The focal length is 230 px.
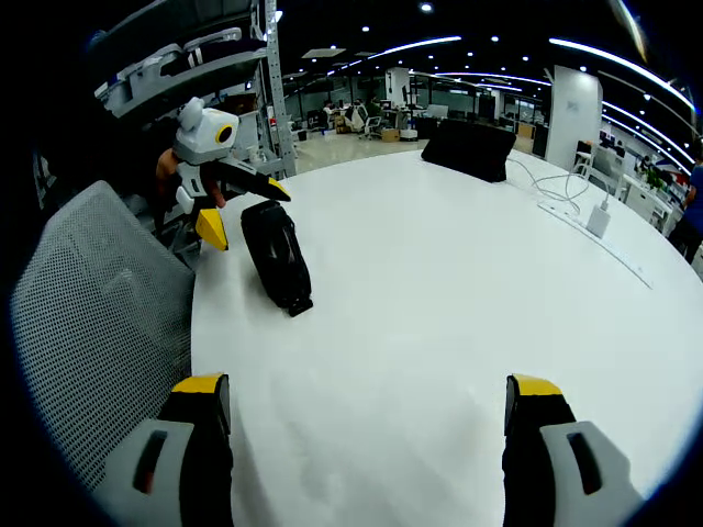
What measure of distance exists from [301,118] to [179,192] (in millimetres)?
6114

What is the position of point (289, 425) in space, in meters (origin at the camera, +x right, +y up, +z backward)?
(-0.048, -0.106, -0.128)

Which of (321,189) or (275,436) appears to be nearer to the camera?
(275,436)

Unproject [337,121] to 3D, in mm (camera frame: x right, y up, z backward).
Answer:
(-553, 3584, -4810)

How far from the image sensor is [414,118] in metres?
4.181

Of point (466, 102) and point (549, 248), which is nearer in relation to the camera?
point (549, 248)

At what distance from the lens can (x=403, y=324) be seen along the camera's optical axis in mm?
188

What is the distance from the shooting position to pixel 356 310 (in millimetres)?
203

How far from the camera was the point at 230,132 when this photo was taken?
0.232m

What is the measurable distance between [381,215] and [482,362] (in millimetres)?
242

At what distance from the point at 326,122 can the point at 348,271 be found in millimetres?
6062

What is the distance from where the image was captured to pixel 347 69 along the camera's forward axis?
14.058 ft

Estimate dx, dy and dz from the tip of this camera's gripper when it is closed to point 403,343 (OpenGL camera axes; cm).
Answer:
(2.9, 0.5, -4.8)

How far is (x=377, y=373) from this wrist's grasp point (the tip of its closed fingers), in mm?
35

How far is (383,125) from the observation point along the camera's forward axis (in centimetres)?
439.1

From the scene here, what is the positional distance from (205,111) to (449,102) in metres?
6.387

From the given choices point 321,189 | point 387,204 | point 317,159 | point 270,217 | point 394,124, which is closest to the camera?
point 270,217

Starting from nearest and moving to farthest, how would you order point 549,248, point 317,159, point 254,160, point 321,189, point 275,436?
1. point 275,436
2. point 549,248
3. point 321,189
4. point 254,160
5. point 317,159

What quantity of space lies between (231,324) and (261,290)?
5.1cm

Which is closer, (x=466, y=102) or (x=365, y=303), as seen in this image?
(x=365, y=303)

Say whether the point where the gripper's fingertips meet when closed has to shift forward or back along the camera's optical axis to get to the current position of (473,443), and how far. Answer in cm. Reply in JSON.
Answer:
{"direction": "back", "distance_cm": 1.9}

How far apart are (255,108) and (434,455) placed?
1417 mm

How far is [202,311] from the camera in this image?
0.214 m

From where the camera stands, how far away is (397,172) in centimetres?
48.0

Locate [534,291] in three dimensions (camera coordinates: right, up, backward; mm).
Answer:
(182, -23, -195)

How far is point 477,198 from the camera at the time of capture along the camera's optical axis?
364 mm

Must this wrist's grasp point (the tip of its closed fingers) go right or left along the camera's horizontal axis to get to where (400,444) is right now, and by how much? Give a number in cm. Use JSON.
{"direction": "right", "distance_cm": 2.1}
